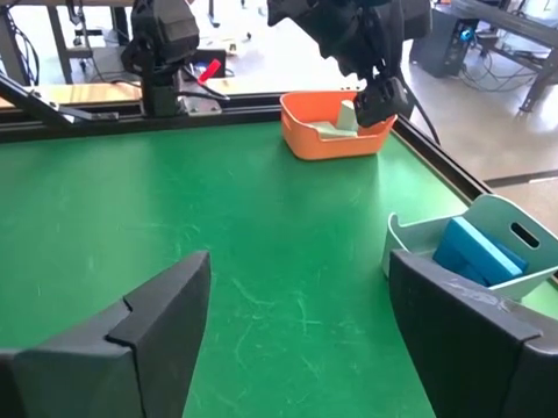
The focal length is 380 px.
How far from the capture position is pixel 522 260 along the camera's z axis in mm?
368

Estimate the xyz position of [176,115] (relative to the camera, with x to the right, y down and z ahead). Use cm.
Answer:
(-15.3, -13.9, 55.6)

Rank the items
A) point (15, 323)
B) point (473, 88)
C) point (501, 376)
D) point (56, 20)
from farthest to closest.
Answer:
point (473, 88) → point (56, 20) → point (15, 323) → point (501, 376)

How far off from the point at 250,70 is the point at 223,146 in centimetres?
256.9

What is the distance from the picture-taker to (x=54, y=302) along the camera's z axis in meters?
0.317

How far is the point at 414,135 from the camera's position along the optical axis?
0.585 m

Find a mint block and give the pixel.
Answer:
(345,116)

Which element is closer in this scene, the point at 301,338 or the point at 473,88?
the point at 301,338

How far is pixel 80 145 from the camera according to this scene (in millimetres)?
505

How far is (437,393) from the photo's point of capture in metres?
0.083

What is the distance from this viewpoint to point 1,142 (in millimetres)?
491

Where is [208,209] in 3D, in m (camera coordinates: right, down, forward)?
(-0.080, 0.000, 0.428)

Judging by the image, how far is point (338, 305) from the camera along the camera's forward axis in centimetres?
34.4

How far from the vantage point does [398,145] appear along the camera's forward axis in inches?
22.99

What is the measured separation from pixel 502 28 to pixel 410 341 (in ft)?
11.848

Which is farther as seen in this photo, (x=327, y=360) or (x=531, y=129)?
(x=531, y=129)

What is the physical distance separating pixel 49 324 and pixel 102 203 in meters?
0.155

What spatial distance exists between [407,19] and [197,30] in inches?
10.54
